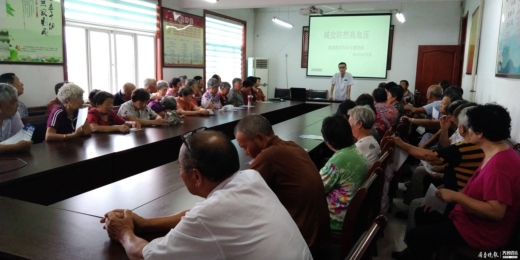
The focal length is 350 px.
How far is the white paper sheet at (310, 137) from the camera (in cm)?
354.5
